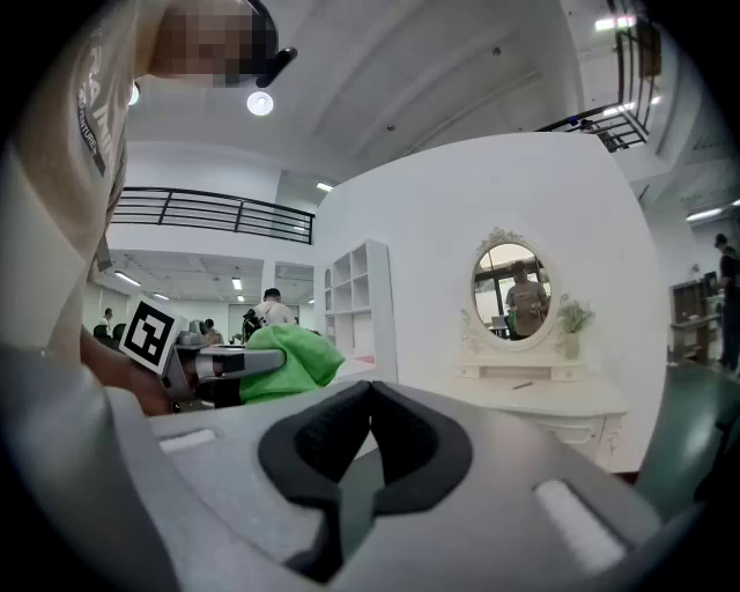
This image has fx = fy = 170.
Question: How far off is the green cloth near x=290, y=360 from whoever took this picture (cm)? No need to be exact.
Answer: 21

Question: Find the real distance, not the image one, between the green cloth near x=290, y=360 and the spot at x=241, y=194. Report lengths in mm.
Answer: 4256

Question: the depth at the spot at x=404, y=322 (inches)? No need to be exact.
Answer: 60

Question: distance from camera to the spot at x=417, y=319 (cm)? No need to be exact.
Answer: 141

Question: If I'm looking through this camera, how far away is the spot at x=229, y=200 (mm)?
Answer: 2621

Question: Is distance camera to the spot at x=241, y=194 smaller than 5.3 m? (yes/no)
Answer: yes

